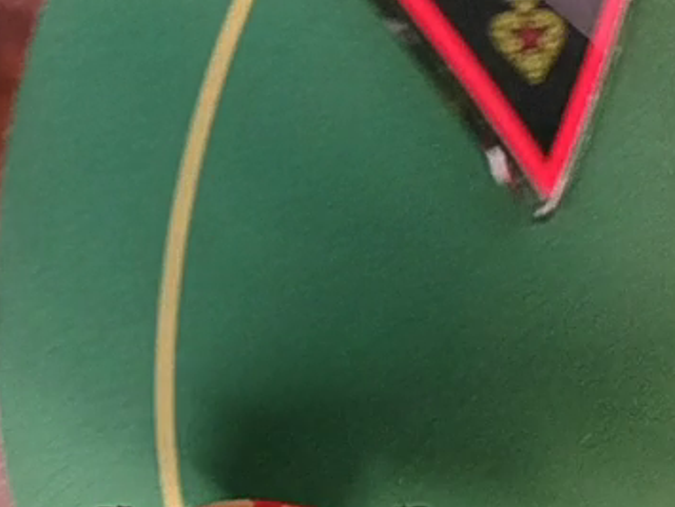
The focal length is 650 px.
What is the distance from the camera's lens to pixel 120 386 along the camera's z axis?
114mm

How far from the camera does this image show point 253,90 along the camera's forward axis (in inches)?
4.21

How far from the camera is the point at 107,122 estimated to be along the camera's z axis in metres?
0.107

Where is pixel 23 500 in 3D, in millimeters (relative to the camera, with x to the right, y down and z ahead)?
(-63, 53, 117)

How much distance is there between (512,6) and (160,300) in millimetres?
78

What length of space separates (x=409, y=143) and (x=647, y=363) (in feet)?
0.207

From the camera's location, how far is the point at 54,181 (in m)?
0.108

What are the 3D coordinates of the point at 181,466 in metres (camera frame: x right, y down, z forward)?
(-0.029, 0.041, 0.116)

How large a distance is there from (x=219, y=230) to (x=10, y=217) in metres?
0.040

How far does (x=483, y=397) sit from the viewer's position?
115 mm

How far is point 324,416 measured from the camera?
0.377 ft

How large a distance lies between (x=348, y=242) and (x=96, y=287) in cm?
4.6

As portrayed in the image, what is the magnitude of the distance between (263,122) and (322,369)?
0.146ft

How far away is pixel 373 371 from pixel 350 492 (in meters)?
0.025

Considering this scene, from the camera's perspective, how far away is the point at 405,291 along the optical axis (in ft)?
0.367

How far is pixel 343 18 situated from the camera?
106mm

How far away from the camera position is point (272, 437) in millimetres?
115

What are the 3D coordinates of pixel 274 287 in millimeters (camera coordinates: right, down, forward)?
(-11, 6, 111)
